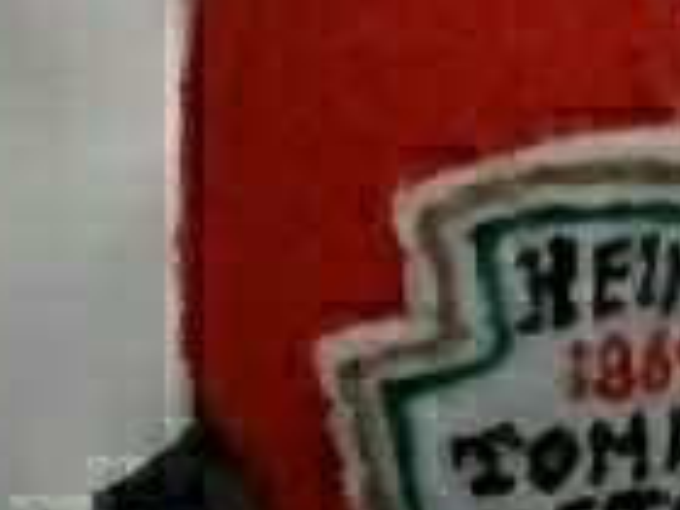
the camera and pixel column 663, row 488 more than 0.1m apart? yes
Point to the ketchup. column 468, row 201
